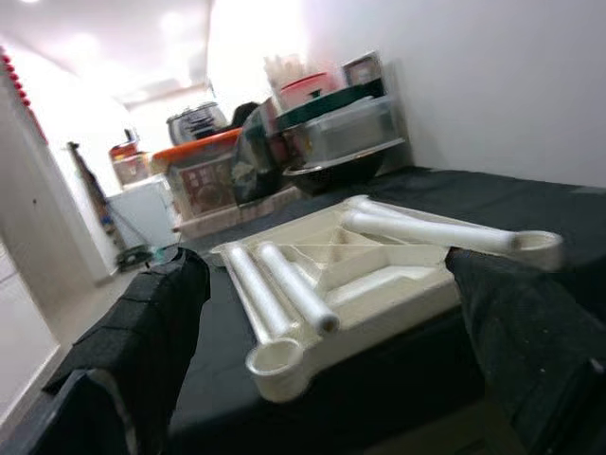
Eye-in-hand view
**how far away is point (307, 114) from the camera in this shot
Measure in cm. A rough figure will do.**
about 121 cm

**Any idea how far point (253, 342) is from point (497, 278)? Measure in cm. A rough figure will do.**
about 45 cm

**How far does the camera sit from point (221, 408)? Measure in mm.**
about 391 mm

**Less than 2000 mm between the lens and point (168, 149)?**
yes

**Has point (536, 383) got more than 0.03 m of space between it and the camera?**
yes

